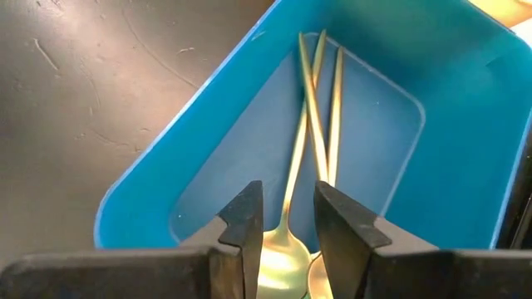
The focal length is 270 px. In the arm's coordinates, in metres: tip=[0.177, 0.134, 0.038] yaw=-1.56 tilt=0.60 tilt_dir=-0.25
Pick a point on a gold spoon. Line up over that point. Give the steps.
Gold spoon: at (285, 254)
Spot straight below the gripper: (267, 200)
Offset right in the picture ~ 0.006 m
Offset up in the picture ~ -0.028 m
Picture right, in the arm's axes = (cos(yaw), sin(yaw)) = (cos(-1.56), sin(-1.56)) = (0.011, -1.000)
Picture up, in the arm's axes = (-sin(yaw), cos(yaw)) = (1.000, 0.011)
Move = offset right * picture right + offset up * picture up = 0.006 * (0.011, -1.000) + (-0.028) * (1.000, 0.011) = (-0.028, -0.006) m
Target = tip + move = (0.177, 0.134) + (-0.028, -0.006) = (0.149, 0.128) m
Distance to move = sqrt((-0.028)**2 + (-0.006)**2) = 0.029 m
Already lined up (within 0.02 m)? 0.029 >= 0.02, so no
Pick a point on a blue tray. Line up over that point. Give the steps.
Blue tray: at (435, 129)
Spot straight below the gripper: (267, 200)
Offset right in the picture ~ 0.116 m
Offset up in the picture ~ 0.048 m
Picture right, in the arm's axes = (cos(yaw), sin(yaw)) = (cos(-1.56), sin(-1.56)) = (0.011, -1.000)
Picture up, in the arm's axes = (-sin(yaw), cos(yaw)) = (1.000, 0.011)
Move = offset right * picture right + offset up * picture up = 0.116 * (0.011, -1.000) + 0.048 * (1.000, 0.011) = (0.049, -0.115) m
Target = tip + move = (0.177, 0.134) + (0.049, -0.115) = (0.226, 0.019) m
Distance to move = sqrt(0.049**2 + (-0.115)**2) = 0.125 m
Already lined up (within 0.02 m)? 0.125 >= 0.02, so no
